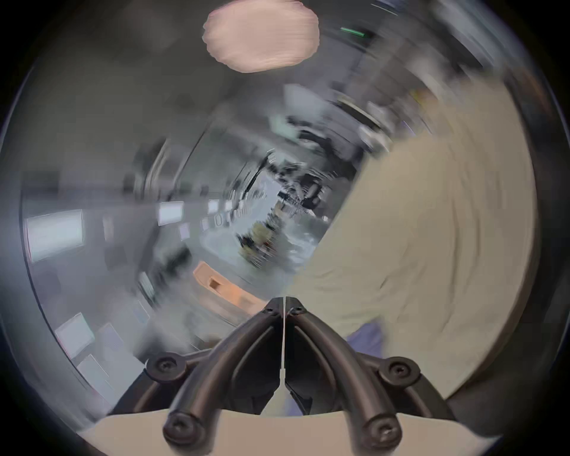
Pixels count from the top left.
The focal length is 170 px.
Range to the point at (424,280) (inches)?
approximately 13.0 inches
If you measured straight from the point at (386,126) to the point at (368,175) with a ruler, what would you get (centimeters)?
approximately 36.4 centimeters
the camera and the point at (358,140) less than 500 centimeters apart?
yes
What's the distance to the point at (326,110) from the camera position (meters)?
approximately 2.547 meters
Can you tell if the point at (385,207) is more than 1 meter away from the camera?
no
